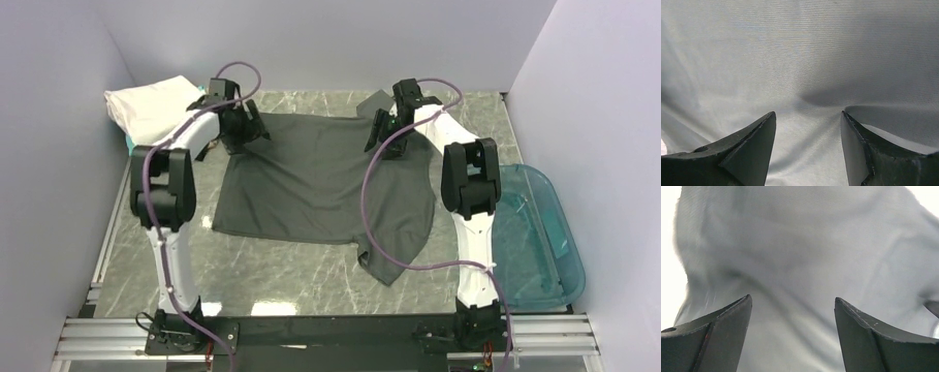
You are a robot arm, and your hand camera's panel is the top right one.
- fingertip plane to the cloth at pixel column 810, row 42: 0.030 m.
